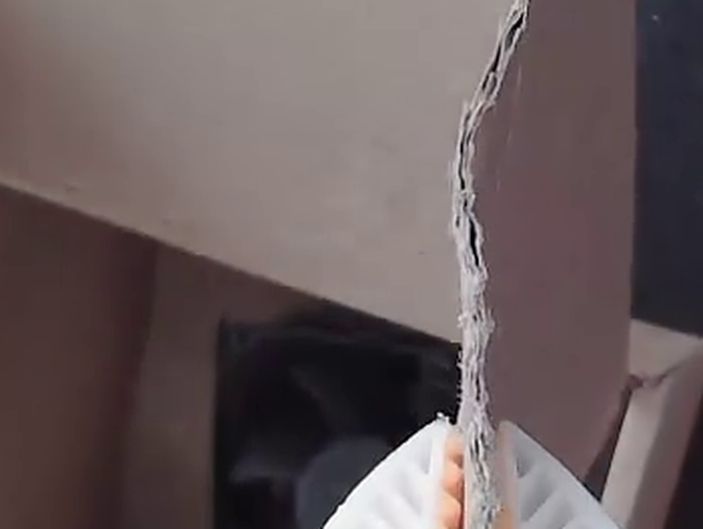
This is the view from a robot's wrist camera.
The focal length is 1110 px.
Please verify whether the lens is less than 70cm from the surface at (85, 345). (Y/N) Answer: Y.
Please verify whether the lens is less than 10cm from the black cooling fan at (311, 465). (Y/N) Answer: N.
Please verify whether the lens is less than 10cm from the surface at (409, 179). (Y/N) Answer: N.
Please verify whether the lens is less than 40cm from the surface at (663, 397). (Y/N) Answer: Y.
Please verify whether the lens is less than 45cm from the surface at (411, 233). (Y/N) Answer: Y.
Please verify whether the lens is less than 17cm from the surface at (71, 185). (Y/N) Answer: N.
